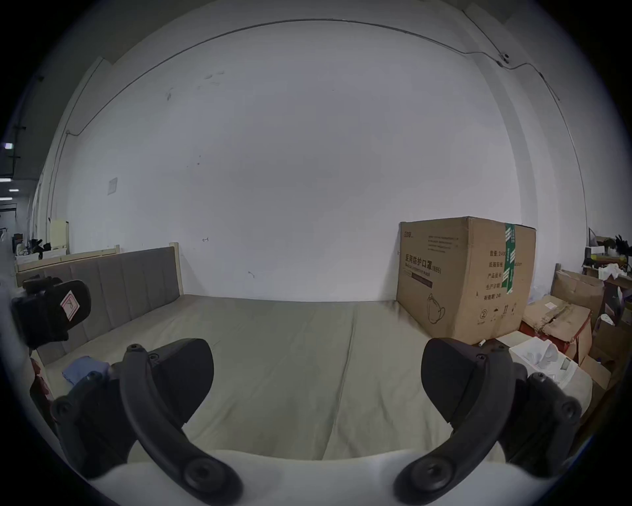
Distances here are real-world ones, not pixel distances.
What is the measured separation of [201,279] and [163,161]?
1030 millimetres

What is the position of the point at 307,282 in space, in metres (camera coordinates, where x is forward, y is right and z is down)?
(1.130, -0.050, 0.177)

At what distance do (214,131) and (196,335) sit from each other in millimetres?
1303

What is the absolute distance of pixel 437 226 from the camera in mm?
676

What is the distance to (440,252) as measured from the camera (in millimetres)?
662

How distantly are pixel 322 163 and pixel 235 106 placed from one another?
2.694ft

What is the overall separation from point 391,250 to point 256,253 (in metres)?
0.839

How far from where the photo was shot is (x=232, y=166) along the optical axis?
3.474ft

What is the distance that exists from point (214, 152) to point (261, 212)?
1.916 ft

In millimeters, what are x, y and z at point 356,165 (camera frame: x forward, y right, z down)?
(1040, 250, -536)

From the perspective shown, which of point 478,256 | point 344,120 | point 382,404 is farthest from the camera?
point 344,120

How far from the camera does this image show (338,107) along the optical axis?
3.245 ft

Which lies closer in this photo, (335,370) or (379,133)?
(335,370)

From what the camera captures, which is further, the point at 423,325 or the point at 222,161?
the point at 222,161

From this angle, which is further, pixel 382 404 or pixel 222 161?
pixel 222 161

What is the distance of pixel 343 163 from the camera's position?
40.98 inches

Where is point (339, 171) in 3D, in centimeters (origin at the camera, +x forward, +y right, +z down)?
(104.8, 14.4, -49.4)

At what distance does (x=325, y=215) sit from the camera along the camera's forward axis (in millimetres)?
1085

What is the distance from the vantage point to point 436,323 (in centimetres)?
63.9

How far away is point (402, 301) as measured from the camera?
1033 mm

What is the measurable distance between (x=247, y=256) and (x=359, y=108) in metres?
1.237

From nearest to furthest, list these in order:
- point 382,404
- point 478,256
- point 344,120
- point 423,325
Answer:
point 382,404 → point 478,256 → point 423,325 → point 344,120

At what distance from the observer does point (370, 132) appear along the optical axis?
100.6 centimetres
